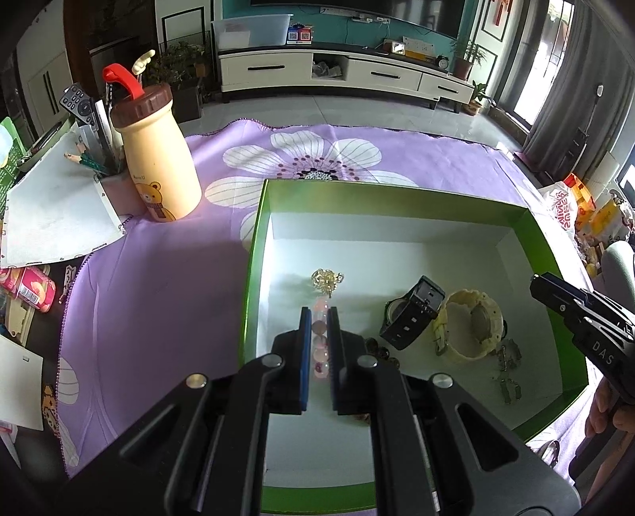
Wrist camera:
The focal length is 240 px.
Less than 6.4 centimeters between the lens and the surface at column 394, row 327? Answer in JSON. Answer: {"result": false}
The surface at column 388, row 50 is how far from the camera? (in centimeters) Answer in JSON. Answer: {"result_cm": 136.8}
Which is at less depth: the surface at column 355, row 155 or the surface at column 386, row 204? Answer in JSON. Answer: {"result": "surface at column 386, row 204"}
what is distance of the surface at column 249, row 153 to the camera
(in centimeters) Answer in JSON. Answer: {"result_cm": 30.9}
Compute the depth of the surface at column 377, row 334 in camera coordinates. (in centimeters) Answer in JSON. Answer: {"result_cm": 18.4}
